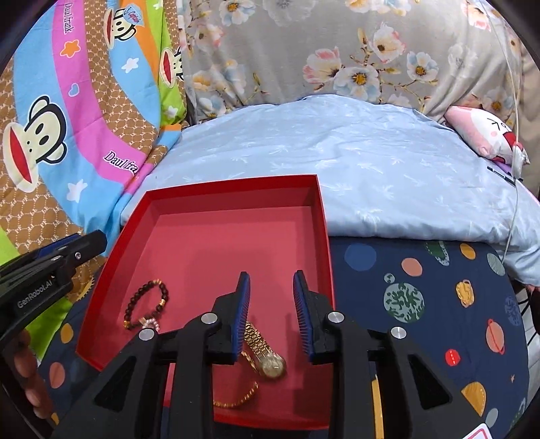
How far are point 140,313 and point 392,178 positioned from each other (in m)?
0.434

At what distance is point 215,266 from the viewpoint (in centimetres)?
22.8

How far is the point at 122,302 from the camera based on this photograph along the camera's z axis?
0.661 ft

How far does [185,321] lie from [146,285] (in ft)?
0.239

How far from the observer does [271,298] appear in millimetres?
196

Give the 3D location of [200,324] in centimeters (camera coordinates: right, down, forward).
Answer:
(-2.7, 3.8, 7.2)

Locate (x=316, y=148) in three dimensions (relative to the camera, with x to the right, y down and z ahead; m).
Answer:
(0.103, -0.181, 0.446)

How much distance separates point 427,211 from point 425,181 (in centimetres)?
11.1

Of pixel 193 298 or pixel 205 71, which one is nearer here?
pixel 193 298

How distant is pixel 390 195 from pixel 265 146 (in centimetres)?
32.0

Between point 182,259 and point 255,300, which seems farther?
point 182,259

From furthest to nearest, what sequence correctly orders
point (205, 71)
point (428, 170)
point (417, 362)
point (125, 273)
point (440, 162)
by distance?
point (205, 71), point (440, 162), point (428, 170), point (125, 273), point (417, 362)

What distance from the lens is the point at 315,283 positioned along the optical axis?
7.87 inches

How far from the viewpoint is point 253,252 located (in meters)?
0.234

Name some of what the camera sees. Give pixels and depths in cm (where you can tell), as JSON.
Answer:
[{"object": "dark bead bracelet", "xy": [146, 302]}, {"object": "gold watch", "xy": [267, 355], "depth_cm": 14.9}, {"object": "dark planet-print sheet", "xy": [422, 304], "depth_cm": 17.5}, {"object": "red tray", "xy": [319, 209], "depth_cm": 21.3}, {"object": "gold chain bracelet", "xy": [236, 398]}]

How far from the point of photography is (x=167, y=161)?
19.27 inches

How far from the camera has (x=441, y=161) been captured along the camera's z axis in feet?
1.270

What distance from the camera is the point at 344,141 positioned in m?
0.473
